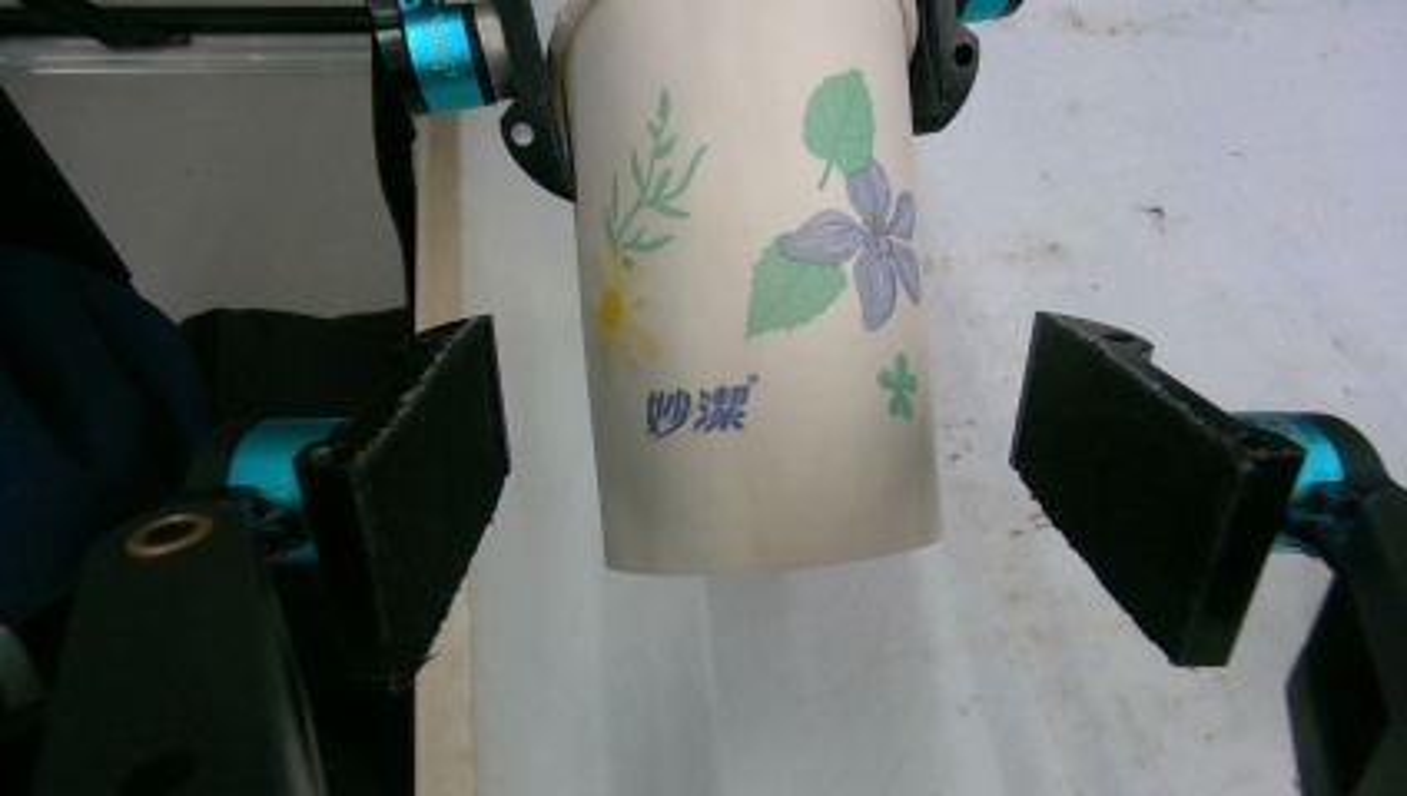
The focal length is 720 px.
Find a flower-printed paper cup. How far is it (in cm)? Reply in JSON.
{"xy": [735, 97], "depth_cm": 8.6}
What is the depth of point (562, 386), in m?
0.22
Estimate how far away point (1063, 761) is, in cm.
17.8
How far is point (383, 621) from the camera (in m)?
0.06
